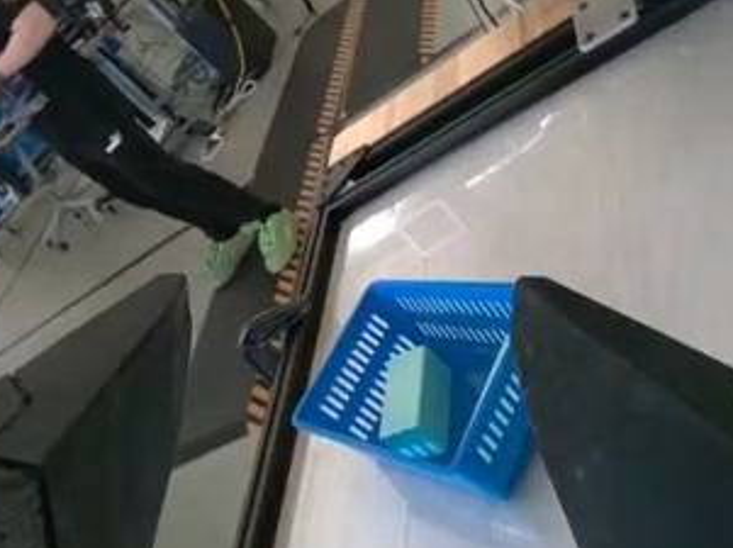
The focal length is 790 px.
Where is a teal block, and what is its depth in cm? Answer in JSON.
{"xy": [417, 386], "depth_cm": 48.3}
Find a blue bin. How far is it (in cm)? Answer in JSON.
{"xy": [451, 317], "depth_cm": 50.8}
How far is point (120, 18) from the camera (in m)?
4.653
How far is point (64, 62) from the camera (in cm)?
239.6
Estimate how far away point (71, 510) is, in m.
0.063
